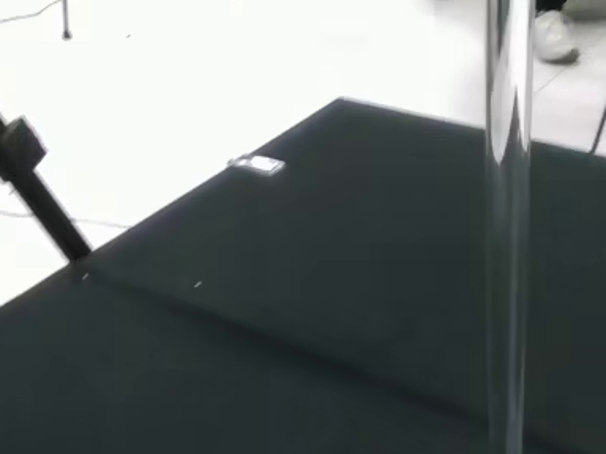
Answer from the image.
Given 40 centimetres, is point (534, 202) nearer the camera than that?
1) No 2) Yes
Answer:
1) No
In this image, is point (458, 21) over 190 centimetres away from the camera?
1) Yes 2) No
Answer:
1) Yes
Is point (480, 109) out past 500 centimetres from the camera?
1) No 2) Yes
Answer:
1) No
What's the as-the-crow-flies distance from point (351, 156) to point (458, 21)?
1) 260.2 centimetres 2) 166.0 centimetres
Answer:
1) 260.2 centimetres
